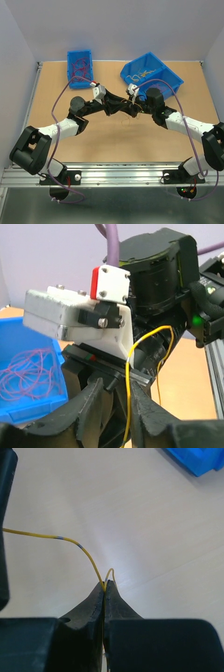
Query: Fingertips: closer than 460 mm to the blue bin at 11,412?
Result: Yes.
